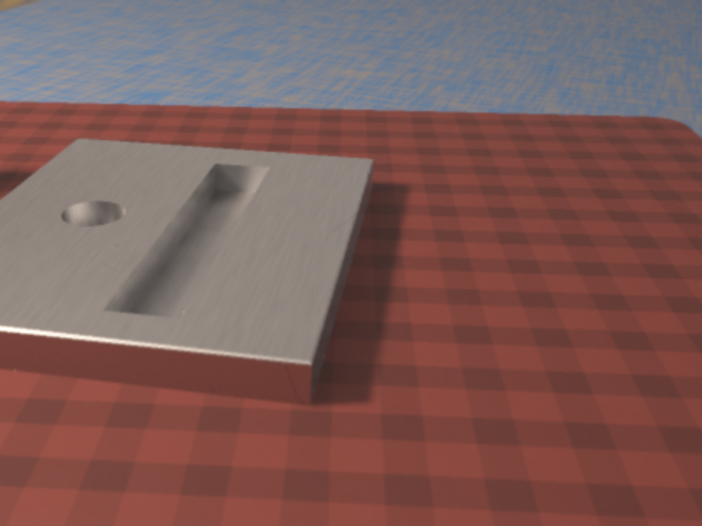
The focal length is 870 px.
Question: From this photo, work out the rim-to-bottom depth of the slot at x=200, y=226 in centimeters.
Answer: 1.0

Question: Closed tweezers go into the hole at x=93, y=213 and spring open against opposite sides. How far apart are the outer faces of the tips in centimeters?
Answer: 2.0

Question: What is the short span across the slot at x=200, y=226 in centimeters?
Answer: 2.0

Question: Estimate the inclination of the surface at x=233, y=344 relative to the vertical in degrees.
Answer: 90

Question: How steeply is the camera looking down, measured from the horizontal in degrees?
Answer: 27

